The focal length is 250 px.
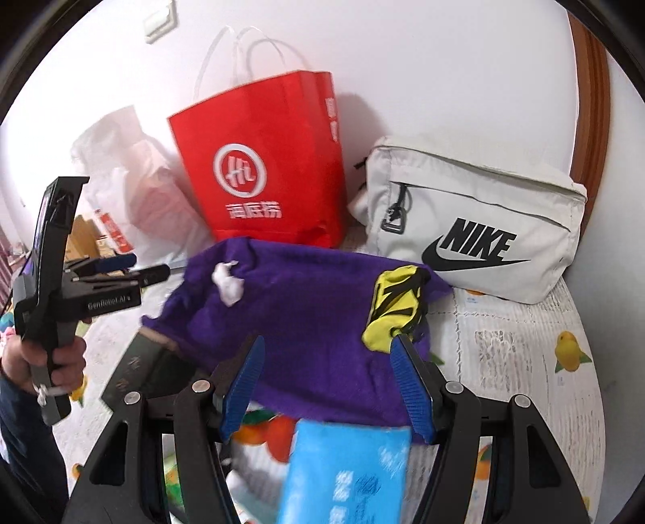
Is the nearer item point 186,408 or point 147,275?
point 186,408

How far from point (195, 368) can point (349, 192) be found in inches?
14.25

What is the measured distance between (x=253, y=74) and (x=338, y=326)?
1.385ft

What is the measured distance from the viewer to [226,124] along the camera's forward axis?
0.855 ft

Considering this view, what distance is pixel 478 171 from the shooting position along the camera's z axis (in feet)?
0.786

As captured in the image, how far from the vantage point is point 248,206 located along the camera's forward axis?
13.79 inches

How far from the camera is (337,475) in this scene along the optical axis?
0.132 metres

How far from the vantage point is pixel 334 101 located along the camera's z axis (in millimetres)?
300

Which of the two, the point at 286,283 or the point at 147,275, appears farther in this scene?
the point at 286,283

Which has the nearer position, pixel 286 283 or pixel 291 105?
pixel 291 105

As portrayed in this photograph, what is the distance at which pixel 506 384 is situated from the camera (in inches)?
7.91

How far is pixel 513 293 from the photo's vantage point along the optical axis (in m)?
0.264

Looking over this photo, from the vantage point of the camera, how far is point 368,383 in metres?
0.232

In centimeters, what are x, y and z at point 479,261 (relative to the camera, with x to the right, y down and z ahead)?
(18.6, -1.6, 26.3)

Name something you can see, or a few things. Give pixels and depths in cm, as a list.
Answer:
- blue packet (350, 472): 13.2 cm
- dark box (145, 370): 20.3 cm
- grey Nike bag (479, 225): 24.8 cm
- red paper bag (265, 169): 29.8 cm
- fruit-print tablecloth (524, 355): 21.8 cm

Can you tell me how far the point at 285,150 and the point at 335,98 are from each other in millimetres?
154

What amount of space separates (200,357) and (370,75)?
0.454 meters

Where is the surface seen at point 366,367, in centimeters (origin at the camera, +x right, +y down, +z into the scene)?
(4.1, 9.8, 24.5)
